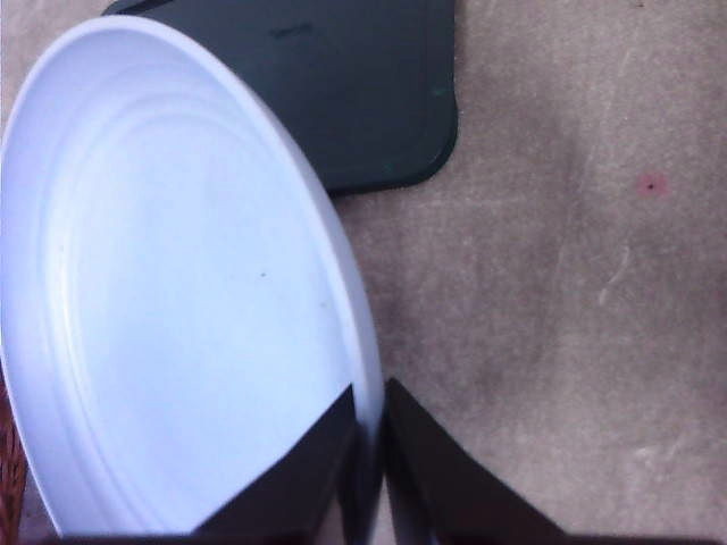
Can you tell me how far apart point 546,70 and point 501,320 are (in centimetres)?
10.7

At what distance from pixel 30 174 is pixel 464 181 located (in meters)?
0.174

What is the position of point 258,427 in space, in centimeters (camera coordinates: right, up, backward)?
(-3.6, -4.9, -16.1)

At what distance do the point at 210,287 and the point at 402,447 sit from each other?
101 millimetres

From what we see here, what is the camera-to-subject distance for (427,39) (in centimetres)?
24.0

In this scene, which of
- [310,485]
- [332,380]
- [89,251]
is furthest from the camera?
[89,251]

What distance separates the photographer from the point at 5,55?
1.431 ft

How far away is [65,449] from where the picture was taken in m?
0.214

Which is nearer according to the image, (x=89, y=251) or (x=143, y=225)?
(x=143, y=225)

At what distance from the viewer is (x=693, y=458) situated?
0.168 metres

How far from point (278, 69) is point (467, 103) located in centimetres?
11.1

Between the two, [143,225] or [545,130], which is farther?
[545,130]

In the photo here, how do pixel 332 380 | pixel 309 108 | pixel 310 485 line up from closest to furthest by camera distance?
pixel 310 485
pixel 332 380
pixel 309 108

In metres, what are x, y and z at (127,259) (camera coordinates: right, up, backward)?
(-0.093, 0.004, -0.196)

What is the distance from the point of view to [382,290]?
232mm

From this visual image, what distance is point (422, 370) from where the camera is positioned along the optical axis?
0.216 meters

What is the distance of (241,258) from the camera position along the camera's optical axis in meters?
0.155

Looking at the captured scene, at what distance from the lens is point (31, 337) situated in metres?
0.220

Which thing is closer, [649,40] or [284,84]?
[649,40]

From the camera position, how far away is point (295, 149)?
0.338ft

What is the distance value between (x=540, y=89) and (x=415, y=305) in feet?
0.347

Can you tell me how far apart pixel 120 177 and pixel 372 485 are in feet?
0.481

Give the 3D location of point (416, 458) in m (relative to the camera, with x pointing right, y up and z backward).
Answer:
(0.007, -0.031, -0.085)
